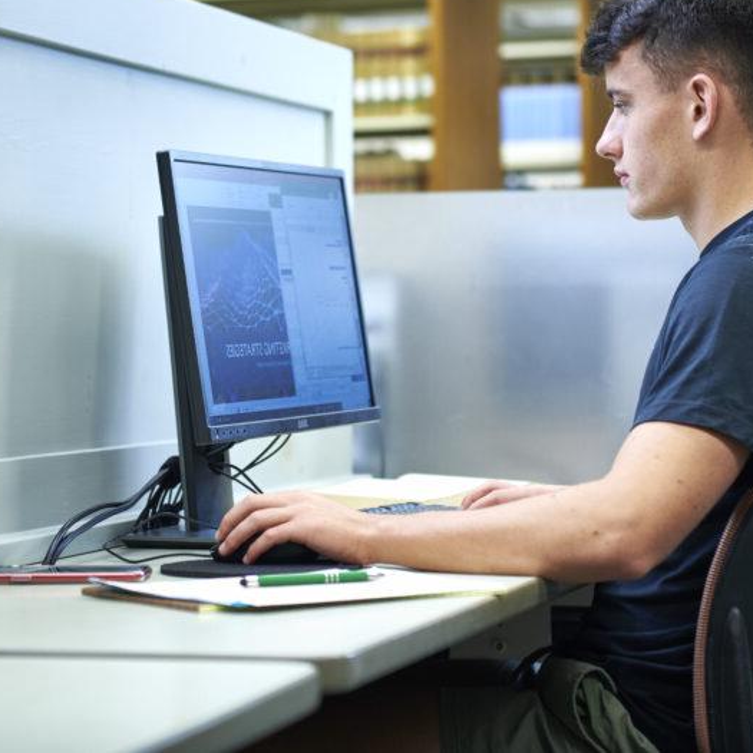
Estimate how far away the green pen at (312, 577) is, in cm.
131.3
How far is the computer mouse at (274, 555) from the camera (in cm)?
144.1
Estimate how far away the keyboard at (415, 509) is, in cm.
175.3
